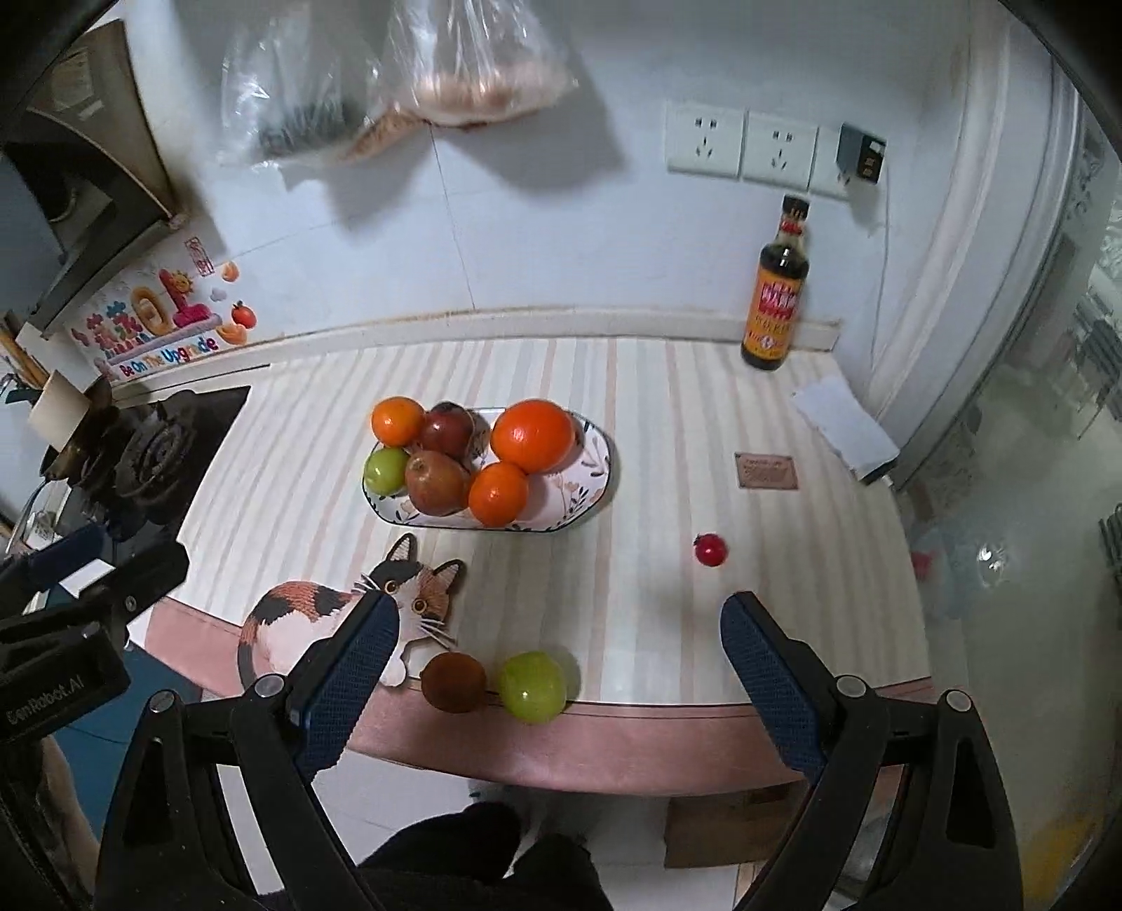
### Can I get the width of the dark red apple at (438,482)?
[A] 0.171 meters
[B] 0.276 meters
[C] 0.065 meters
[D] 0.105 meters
C

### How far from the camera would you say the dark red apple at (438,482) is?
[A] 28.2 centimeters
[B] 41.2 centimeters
B

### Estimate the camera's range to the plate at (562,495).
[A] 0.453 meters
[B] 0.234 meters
A

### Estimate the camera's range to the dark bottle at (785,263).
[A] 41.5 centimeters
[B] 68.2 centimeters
A

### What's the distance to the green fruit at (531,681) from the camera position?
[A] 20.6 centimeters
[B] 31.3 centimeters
B

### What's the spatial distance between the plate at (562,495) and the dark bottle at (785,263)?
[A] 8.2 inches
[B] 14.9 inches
B

